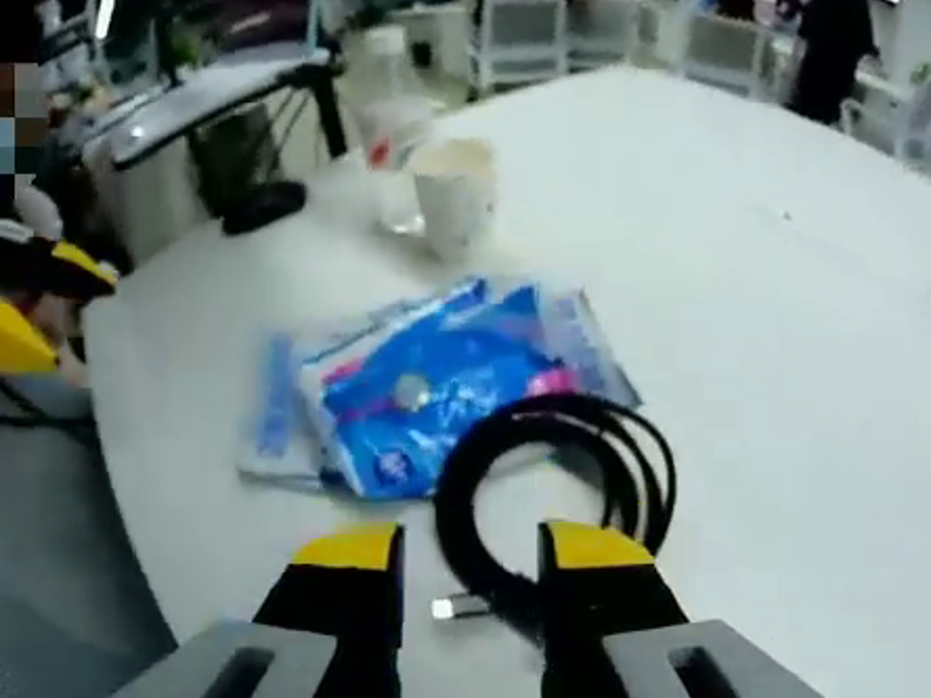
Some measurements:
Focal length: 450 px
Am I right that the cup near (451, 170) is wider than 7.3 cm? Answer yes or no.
No
